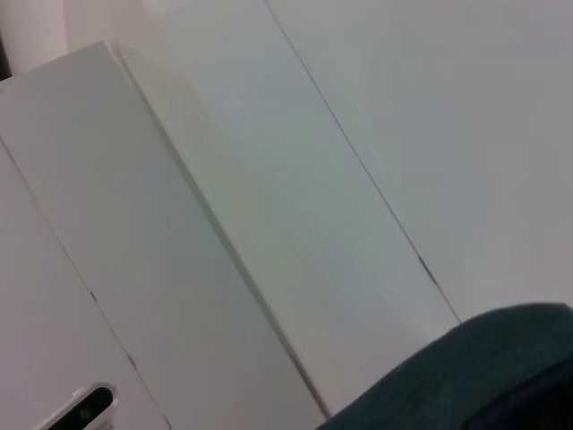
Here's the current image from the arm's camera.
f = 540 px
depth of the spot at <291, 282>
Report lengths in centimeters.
I'd say 109.4 cm.

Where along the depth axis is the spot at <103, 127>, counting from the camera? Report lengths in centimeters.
130.3 cm.

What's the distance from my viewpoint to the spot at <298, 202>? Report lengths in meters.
Estimated at 0.896 m.

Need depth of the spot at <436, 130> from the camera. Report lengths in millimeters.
Estimated at 569 mm.

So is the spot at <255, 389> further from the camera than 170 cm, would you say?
no

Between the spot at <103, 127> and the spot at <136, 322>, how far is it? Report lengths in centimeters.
That's roughly 46.7 cm.

